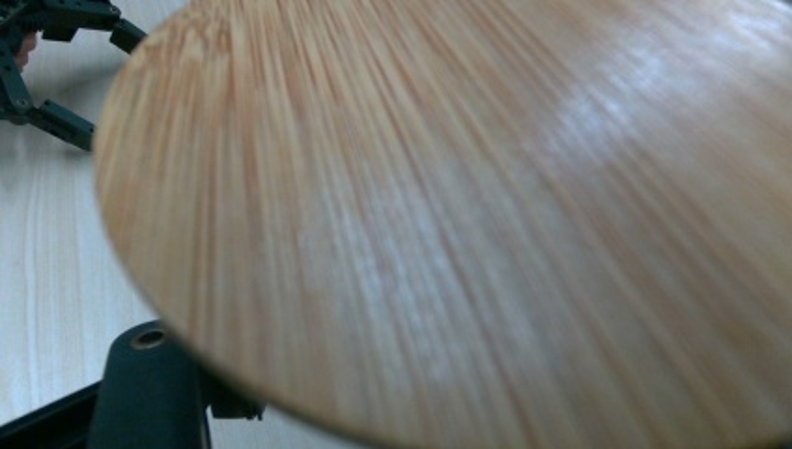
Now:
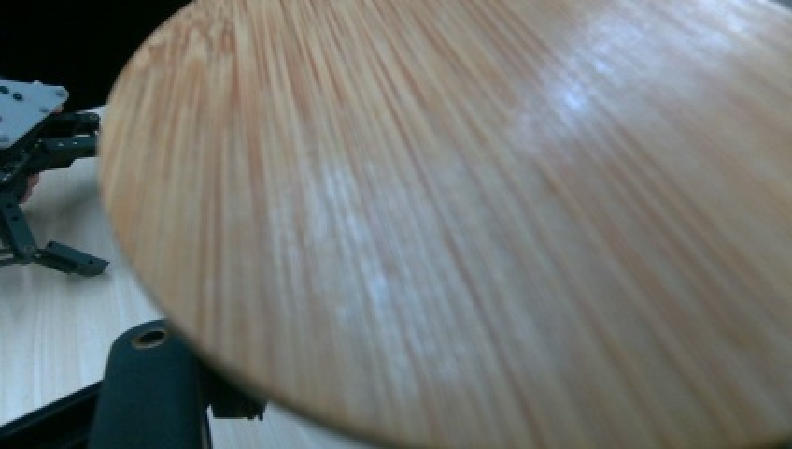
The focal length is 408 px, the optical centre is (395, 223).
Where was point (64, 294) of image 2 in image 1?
[61, 169]
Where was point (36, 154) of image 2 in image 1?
[33, 5]
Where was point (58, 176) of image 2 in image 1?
[55, 60]
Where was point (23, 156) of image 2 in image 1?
[18, 2]
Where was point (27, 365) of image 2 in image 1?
[18, 234]
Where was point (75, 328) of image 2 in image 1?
[72, 202]
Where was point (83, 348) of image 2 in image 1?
[80, 222]
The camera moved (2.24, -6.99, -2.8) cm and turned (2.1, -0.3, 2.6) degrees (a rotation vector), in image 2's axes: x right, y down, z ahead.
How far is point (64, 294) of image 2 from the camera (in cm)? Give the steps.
Same point in image 1: (61, 169)
Lens distortion: small
Corrected for the turn = (61, 169) rotated by (-2.1, 0.3, -2.6) degrees = (64, 199)
Shift in y = 199 - 294 = -95 px
Pixels from centre = 199 - 223 = -24 px
Depth = (focal length · move down - pixels from centre · move ahead) / shift = (408 · (-6.99) - (-24) · (-2.8)) / (-95) = (-2851.92 - 67.2) / (-95) = -2919.12 / (-95) = 30.7 cm
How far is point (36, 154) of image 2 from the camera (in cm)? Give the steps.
Same point in image 1: (33, 5)
Lens distortion: small
Corrected for the turn = (33, 5) rotated by (-2.1, 0.3, -2.6) degrees = (34, 41)
Shift in y = 41 - 154 = -113 px
Pixels from centre = 41 - 223 = -182 px
Depth = (focal length · move down - pixels from centre · move ahead) / shift = (408 · (-6.99) - (-182) · (-2.8)) / (-113) = (-2851.92 - 509.6) / (-113) = -3361.52 / (-113) = 29.7 cm
